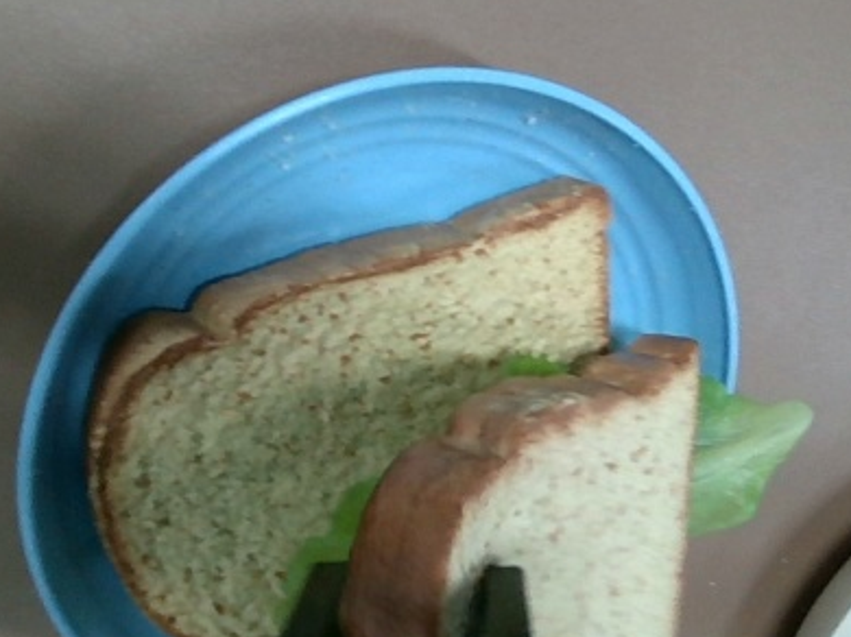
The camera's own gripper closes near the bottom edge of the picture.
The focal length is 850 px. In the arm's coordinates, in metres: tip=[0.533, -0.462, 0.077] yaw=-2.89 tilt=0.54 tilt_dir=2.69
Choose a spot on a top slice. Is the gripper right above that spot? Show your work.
Top slice: at (550, 570)
Where the gripper would land: (327, 448)
Offset right in the picture ≈ 0.026 m
Offset up in the picture ≈ 0.007 m (measured in the arm's xy plane; from this camera angle, the point appears below the landing spot)
Picture right, in the arm's axes = (cos(yaw), sin(yaw)) = (cos(-2.89), sin(-2.89)) = (-0.969, -0.249)
Picture up, in the arm's axes = (-sin(yaw), cos(yaw)) = (0.249, -0.969)
Move = offset right * picture right + offset up * picture up = 0.026 * (-0.969, -0.249) + 0.007 * (0.249, -0.969) = (-0.023, -0.013) m
Target = tip + move = (0.533, -0.462) + (-0.023, -0.013) = (0.510, -0.475) m
Length of the move = sqrt((-0.023)^2 + (-0.013)^2) = 0.026 m
Lined up (within 0.02 m)? 0.026 >= 0.02, so no
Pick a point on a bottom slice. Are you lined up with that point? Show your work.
Bottom slice: at (313, 415)
Where the gripper would land: (327, 448)
Offset right in the picture ≈ -0.003 m
Offset up in the picture ≈ 0.010 m
Picture right, in the arm's axes = (cos(yaw), sin(yaw)) = (cos(-2.89), sin(-2.89)) = (-0.969, -0.249)
Picture up, in the arm's axes = (-sin(yaw), cos(yaw)) = (0.249, -0.969)
Move = offset right * picture right + offset up * picture up = -0.003 * (-0.969, -0.249) + 0.010 * (0.249, -0.969) = (0.005, -0.009) m
Target = tip + move = (0.533, -0.462) + (0.005, -0.009) = (0.538, -0.471) m
Length of the move = sqrt(0.005^2 + (-0.009)^2) = 0.010 m
Lined up (within 0.02 m)? 0.010 < 0.02, so yes
